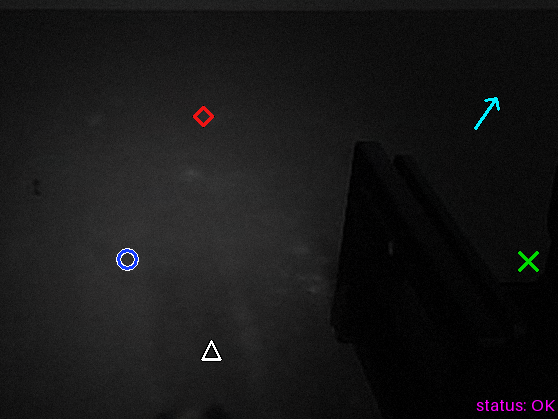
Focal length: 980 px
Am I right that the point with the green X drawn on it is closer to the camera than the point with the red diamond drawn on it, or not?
Yes
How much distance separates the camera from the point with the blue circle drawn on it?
41.6 cm
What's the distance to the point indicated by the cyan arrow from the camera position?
61.0 cm
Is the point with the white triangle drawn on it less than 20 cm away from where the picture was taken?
No
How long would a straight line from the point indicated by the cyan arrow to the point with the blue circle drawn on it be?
28.9 cm
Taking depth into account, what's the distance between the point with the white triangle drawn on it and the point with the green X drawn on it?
15.6 cm
